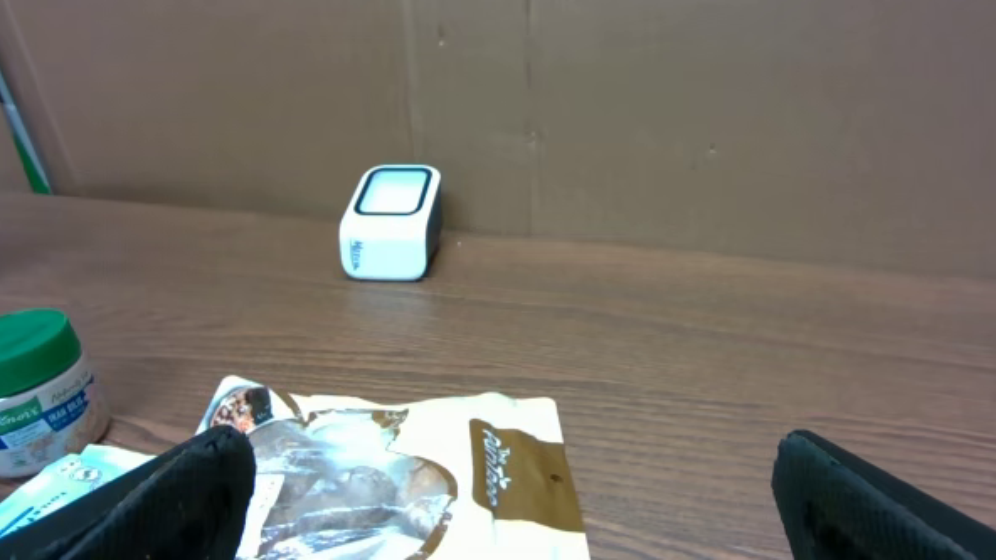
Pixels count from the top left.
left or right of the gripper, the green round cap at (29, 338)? Hmm, left.
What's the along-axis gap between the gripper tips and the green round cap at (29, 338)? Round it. I'd say 20 centimeters.
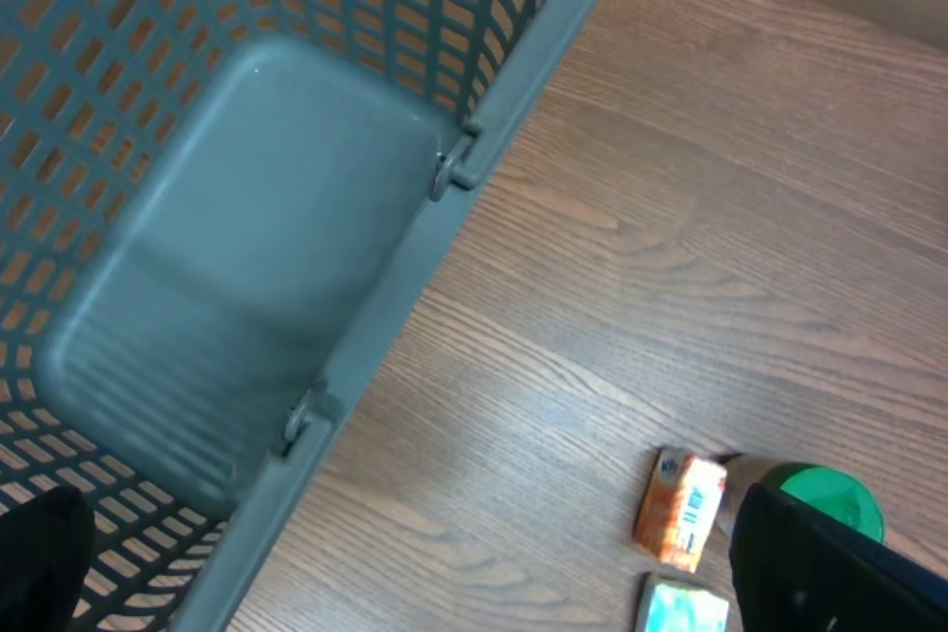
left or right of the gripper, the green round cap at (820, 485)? Hmm, right.
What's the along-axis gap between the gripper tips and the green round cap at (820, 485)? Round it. I'd say 20 centimeters.
